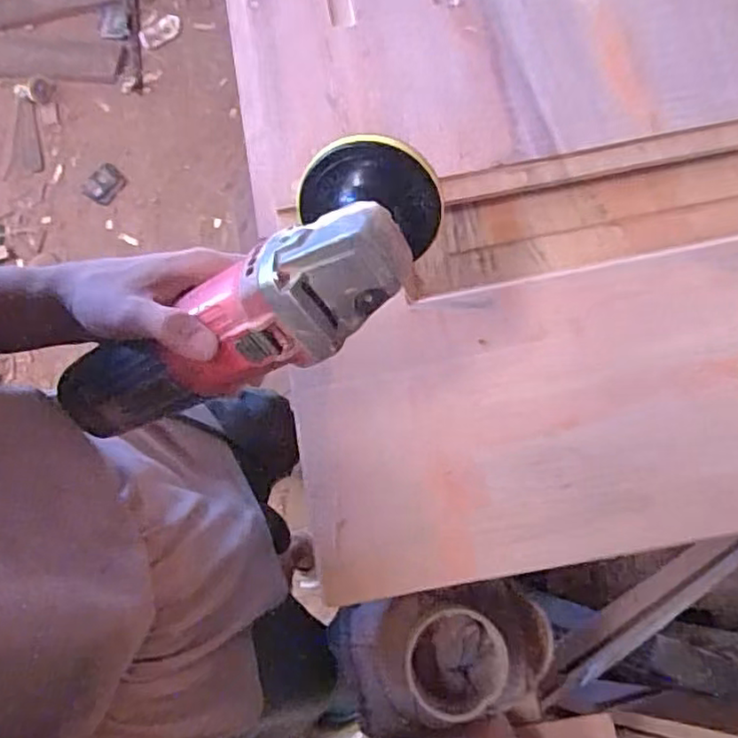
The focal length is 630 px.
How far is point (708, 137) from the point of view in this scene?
1.638ft

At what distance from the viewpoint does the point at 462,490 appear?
45.1 centimetres

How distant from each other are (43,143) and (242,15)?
4.870 feet

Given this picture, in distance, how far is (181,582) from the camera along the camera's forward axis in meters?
0.444

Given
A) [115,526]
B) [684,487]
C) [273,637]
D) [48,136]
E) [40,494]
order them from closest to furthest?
[40,494] < [115,526] < [684,487] < [273,637] < [48,136]

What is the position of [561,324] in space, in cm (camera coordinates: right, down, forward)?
(14.7, -3.4, 48.1)

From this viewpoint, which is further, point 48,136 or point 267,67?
point 48,136

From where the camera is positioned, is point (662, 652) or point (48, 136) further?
point (48, 136)

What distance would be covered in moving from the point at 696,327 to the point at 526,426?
0.148m

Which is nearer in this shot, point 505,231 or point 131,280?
point 131,280

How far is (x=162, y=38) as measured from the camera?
69.80 inches

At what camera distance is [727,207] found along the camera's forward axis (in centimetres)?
50.6

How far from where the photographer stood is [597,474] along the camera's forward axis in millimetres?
443

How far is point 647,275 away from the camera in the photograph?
1.595 ft

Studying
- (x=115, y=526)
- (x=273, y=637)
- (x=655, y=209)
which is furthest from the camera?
(x=273, y=637)

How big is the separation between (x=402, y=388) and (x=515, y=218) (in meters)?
0.171

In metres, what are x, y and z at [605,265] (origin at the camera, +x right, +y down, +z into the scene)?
(0.187, -0.082, 0.496)

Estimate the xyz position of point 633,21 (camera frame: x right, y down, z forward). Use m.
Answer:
(0.221, -0.289, 0.523)

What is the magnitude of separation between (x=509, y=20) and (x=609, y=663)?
0.737 m

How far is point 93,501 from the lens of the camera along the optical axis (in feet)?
1.217

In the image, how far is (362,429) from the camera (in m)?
0.469

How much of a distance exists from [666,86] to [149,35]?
5.525ft

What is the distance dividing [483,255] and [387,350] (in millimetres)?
116
